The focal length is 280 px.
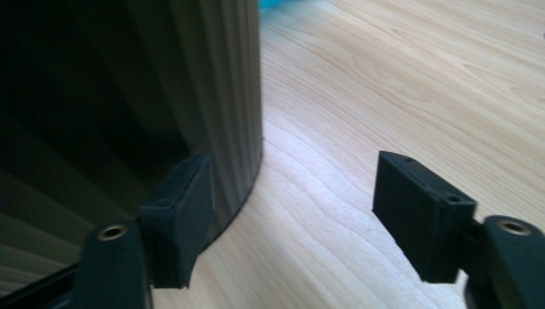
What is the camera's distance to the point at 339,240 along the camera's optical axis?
15.5cm

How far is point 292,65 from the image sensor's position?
249 millimetres

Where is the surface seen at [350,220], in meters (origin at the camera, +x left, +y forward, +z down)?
(-0.045, 0.161, 0.038)

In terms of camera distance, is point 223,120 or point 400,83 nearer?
point 223,120

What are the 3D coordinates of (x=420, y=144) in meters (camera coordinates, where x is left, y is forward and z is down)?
(-0.102, 0.190, -0.006)

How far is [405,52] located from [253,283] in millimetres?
233

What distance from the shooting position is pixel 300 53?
259 millimetres

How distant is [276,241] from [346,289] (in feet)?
0.140

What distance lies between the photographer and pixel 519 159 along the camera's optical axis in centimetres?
17.9

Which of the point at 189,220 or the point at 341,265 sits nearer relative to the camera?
the point at 189,220

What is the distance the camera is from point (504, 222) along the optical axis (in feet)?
0.207

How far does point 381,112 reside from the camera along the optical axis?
209 millimetres

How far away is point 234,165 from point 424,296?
113 millimetres

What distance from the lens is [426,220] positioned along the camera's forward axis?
0.235 ft

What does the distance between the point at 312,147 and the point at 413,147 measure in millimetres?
68

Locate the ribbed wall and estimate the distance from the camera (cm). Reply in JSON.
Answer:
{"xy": [219, 97], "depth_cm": 9.3}

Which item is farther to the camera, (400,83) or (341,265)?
(400,83)

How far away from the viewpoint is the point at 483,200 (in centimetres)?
16.4
